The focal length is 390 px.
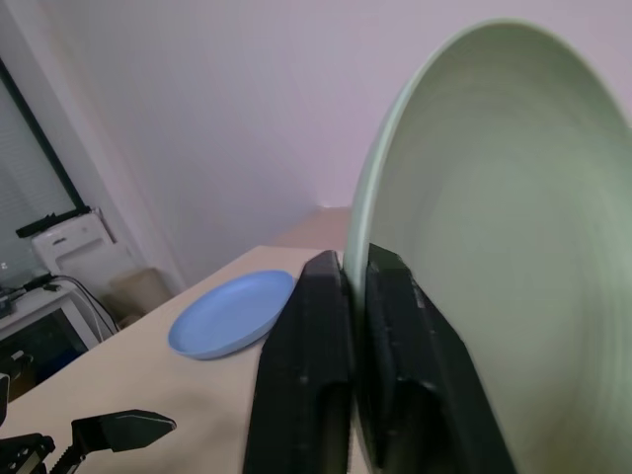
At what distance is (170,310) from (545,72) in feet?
2.219

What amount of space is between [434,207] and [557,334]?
87 mm

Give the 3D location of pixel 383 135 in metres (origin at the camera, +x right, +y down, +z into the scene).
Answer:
(0.016, -0.023, 0.087)

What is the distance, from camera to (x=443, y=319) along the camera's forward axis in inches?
2.61

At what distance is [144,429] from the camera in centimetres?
26.1

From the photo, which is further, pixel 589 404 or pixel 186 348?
pixel 186 348

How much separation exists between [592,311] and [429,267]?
3.87 inches

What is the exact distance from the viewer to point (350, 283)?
0.078 meters

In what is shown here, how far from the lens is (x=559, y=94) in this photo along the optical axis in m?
0.154

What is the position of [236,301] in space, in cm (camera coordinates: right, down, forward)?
(-11.6, 10.2, 61.2)

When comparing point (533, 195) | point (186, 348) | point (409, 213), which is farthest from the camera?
point (186, 348)

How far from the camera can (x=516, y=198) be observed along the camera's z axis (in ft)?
0.510

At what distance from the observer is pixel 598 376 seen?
6.31 inches

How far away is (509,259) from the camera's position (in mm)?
151

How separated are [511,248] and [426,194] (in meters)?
0.051

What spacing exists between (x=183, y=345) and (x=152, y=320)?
183 millimetres

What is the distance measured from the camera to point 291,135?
0.851 metres

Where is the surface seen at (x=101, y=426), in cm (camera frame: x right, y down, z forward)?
(-14.5, 13.1, 26.6)

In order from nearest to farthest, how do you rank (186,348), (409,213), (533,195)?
(409,213), (533,195), (186,348)

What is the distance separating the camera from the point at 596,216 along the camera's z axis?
17.2 cm

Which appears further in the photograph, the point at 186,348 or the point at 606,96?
the point at 186,348

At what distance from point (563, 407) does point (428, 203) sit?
0.104 m

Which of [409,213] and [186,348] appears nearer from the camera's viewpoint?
[409,213]
